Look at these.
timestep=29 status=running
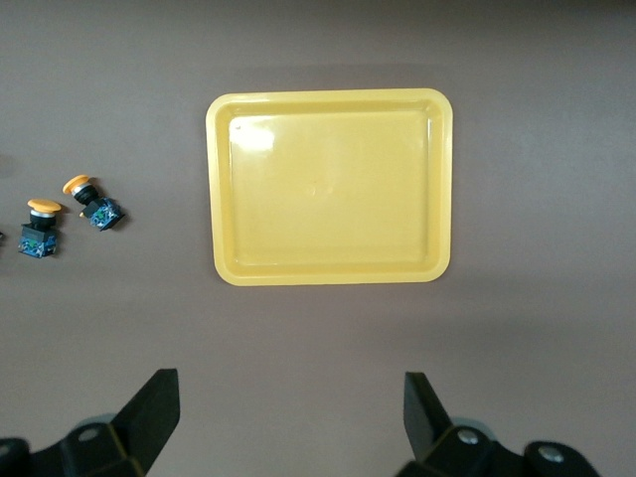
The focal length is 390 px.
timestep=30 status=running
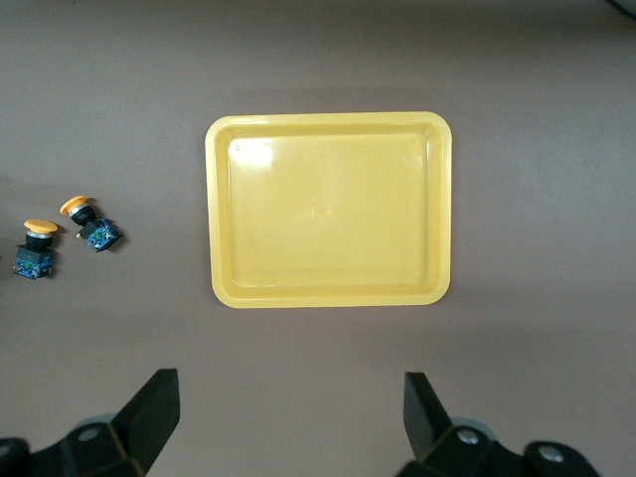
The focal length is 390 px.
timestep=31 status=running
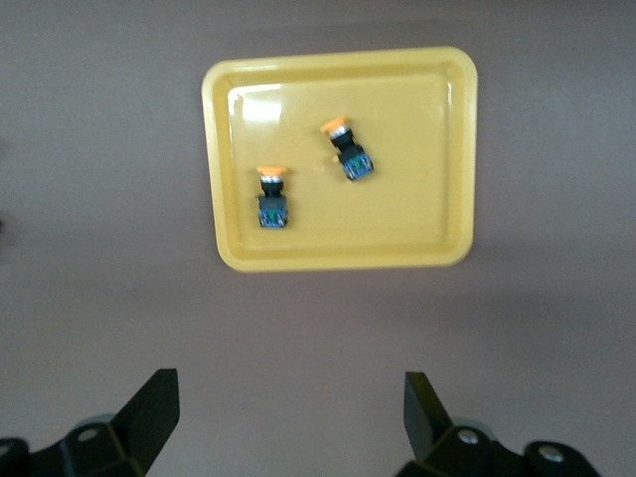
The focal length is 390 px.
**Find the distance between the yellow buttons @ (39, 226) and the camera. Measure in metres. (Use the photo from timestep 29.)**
0.544

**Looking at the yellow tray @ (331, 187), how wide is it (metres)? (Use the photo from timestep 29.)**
0.338

